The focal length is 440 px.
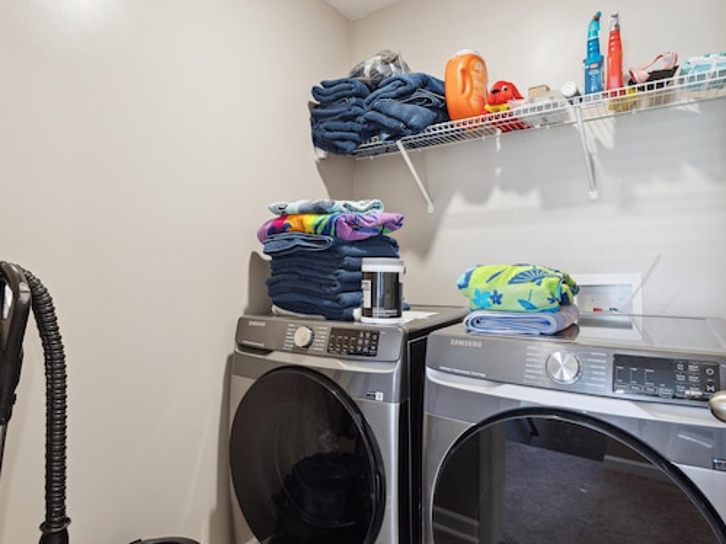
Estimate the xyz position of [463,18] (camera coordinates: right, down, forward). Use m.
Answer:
(0.43, -1.09, 1.87)

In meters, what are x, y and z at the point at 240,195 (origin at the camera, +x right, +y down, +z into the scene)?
(-0.44, -0.28, 1.61)

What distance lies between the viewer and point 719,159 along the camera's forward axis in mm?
1359

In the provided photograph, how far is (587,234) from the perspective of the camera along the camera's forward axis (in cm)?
159

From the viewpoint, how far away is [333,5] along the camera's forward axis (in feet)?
6.76

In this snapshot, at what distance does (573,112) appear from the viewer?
1.45 meters

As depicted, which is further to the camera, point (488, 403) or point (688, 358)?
point (488, 403)

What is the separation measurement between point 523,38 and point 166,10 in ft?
4.23

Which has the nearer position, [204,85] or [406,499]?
[406,499]

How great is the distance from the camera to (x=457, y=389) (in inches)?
42.2

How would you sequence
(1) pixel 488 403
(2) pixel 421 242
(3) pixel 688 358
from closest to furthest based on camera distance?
1. (3) pixel 688 358
2. (1) pixel 488 403
3. (2) pixel 421 242

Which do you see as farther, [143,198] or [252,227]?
[252,227]

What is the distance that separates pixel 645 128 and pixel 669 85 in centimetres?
28

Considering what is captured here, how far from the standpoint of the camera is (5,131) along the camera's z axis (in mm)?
1052

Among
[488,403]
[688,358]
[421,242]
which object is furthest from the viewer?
[421,242]

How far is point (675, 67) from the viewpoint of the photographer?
1.21 meters

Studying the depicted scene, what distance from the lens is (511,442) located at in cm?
98

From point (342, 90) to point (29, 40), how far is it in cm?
99

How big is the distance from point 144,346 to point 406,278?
1116 mm

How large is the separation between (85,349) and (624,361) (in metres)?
1.29

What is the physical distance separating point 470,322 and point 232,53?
1.25m

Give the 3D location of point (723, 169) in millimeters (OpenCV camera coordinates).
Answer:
(1134, -323, 1352)

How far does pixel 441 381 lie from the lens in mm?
1102
